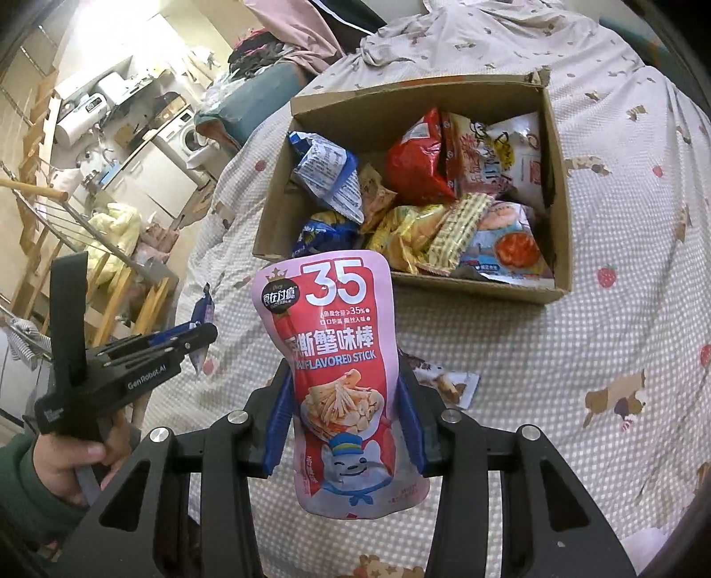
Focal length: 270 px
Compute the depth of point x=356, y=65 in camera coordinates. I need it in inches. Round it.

Looks like 28 in.

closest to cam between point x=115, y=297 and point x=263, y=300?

Point x=263, y=300 is nearer the lens.

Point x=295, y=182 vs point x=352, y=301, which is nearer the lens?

Point x=352, y=301 is nearer the lens.

